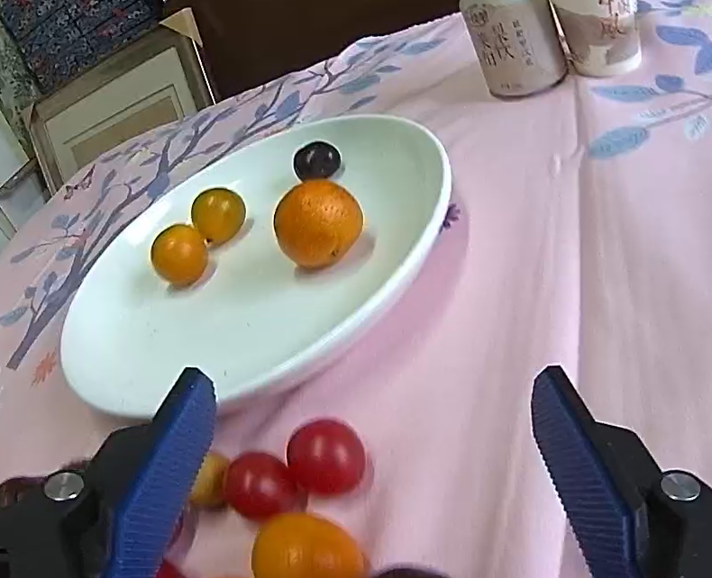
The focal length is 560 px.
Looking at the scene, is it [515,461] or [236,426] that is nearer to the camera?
[515,461]

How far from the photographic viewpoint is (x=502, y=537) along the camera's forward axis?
164 millimetres

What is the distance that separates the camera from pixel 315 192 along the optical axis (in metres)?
0.287

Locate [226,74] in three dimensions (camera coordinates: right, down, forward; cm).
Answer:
(-31.0, -50.2, 122.0)

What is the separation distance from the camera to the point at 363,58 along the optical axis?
0.565m

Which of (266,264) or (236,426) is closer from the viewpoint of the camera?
(236,426)

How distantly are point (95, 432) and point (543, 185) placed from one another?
0.288 metres

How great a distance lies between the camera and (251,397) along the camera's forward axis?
22.4 centimetres

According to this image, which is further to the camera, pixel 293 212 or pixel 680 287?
pixel 293 212

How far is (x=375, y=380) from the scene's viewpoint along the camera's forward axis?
24.1cm

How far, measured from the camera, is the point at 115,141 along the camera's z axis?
4.368ft

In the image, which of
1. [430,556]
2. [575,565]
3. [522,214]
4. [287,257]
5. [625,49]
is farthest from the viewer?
[625,49]

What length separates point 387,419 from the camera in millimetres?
223

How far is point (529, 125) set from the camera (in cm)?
34.0

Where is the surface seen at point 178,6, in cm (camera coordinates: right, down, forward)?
(-43.0, -66.1, 115.1)

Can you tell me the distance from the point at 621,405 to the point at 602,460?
11.1 cm

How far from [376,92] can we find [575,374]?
356mm

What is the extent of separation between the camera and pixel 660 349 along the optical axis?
0.183 metres

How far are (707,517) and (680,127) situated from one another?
26.5 cm

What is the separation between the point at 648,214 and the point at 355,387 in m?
0.155

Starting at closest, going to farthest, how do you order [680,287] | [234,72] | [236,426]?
[680,287]
[236,426]
[234,72]

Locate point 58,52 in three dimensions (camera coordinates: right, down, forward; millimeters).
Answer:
(-895, -677, 1369)

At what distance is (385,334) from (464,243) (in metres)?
0.066
